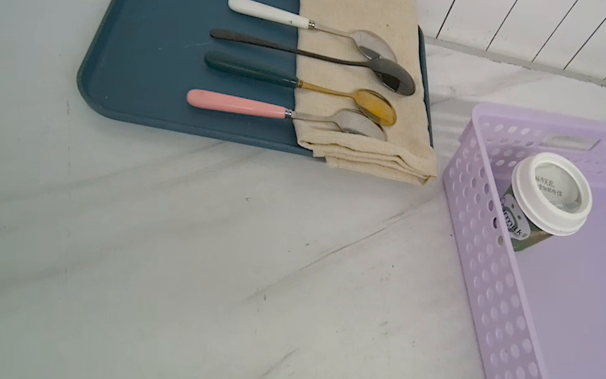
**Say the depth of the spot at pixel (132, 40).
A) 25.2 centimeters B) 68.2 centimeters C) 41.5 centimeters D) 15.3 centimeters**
C

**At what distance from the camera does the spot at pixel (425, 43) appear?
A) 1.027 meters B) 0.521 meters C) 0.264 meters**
B

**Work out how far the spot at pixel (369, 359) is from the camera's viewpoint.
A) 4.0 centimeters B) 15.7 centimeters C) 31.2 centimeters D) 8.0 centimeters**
C

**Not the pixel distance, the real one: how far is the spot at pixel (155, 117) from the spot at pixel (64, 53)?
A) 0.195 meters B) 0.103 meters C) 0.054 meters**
B

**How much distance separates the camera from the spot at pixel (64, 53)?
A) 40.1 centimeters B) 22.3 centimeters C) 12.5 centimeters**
A

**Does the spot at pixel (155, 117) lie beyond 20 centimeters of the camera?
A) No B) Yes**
B

